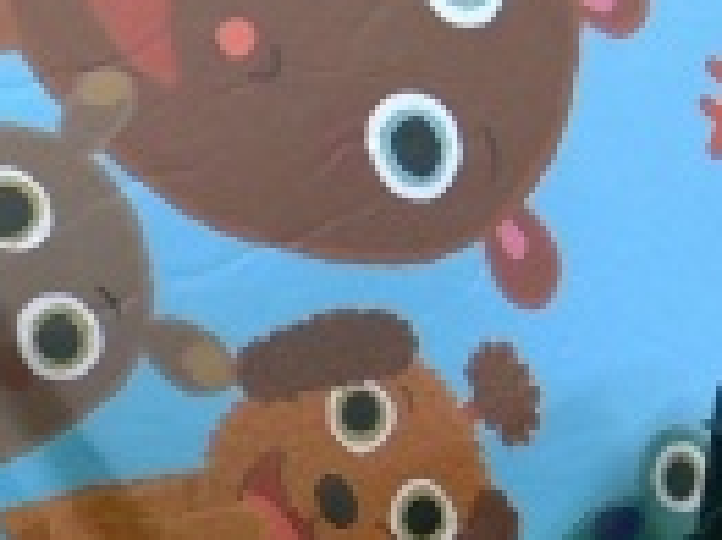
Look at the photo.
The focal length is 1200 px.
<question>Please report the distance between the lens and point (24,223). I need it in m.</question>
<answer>0.083 metres.</answer>
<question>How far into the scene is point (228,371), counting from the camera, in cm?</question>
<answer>8.8 centimetres.</answer>
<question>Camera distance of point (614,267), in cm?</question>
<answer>10.8 centimetres.</answer>
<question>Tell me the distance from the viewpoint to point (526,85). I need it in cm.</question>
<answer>10.5 centimetres.</answer>
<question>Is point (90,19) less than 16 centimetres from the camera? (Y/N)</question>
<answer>Y.</answer>
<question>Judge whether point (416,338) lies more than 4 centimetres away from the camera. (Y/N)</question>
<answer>Y.</answer>
